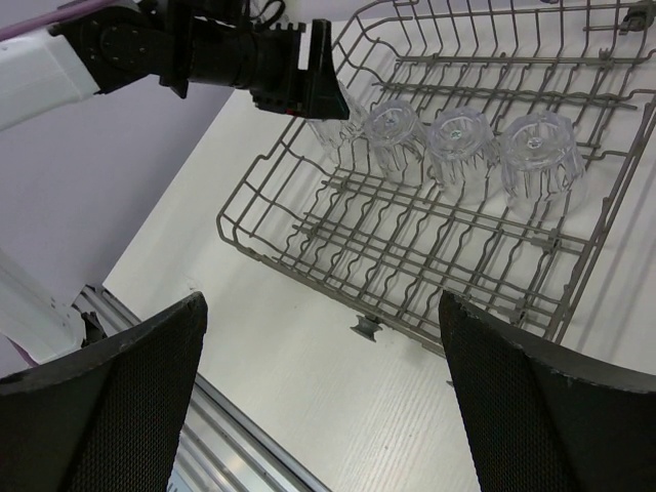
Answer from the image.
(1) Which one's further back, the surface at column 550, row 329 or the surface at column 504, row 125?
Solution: the surface at column 504, row 125
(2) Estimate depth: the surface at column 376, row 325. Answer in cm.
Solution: 38.3 cm
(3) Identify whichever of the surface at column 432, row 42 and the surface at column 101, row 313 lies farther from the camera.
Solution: the surface at column 101, row 313
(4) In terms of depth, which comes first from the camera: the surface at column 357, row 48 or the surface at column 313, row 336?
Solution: the surface at column 313, row 336
